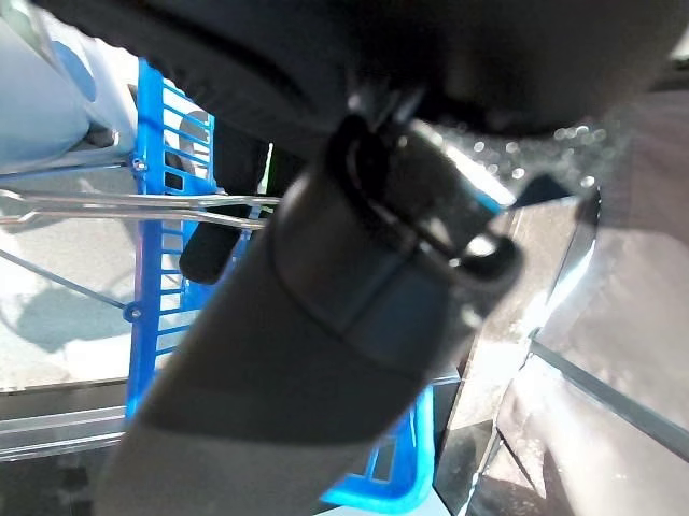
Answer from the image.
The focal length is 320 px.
Between the spot at pixel (x=559, y=468) and the spot at pixel (x=25, y=297), the one that lies farther from the camera is the spot at pixel (x=559, y=468).
Between the spot at pixel (x=552, y=448) and the spot at pixel (x=670, y=274), the one that lies farther from the camera is the spot at pixel (x=552, y=448).
Between the spot at pixel (x=461, y=401) and the spot at pixel (x=95, y=406), the one that lies farther from the camera is the spot at pixel (x=461, y=401).
The estimated distance from the spot at pixel (x=552, y=448) to the spot at pixel (x=670, y=274) is 42cm.
The spot at pixel (x=95, y=406) and the spot at pixel (x=654, y=283) sit about 97cm from each other.
The spot at pixel (x=654, y=283) has a depth from the camera of 59cm.
In the real scene, the spot at pixel (x=559, y=468) and the spot at pixel (x=25, y=297) are separated by 102cm, point to point.
